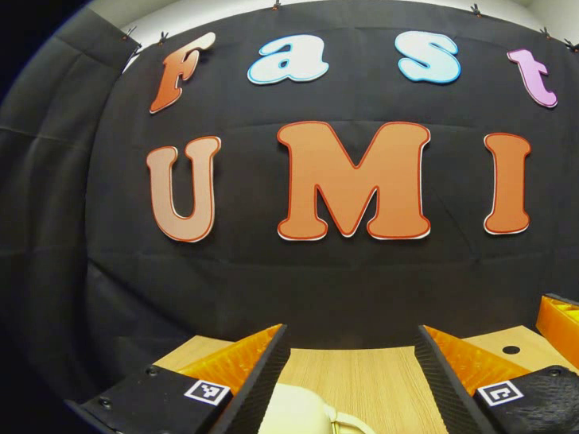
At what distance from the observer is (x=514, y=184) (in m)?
0.478

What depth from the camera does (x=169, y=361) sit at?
615mm

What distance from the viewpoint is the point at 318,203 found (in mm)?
614

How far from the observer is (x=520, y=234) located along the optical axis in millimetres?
486

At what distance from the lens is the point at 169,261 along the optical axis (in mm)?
751

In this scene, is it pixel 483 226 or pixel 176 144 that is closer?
pixel 483 226

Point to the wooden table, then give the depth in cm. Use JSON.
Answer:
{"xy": [371, 370], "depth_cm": 55.1}

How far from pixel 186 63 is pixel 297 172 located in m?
0.655

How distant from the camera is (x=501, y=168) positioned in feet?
1.598

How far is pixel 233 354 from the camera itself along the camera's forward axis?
0.103 metres

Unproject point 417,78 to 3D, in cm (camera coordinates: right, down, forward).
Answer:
(31.6, -43.4, 52.8)

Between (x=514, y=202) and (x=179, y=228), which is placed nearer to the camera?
(x=514, y=202)

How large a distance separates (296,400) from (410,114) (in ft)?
2.761

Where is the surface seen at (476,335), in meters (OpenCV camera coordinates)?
(0.542, 0.428, 0.544)

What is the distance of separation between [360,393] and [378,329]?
22.8 centimetres

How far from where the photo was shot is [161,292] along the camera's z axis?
770mm

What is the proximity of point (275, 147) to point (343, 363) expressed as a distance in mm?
698

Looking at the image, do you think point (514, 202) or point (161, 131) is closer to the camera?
point (514, 202)
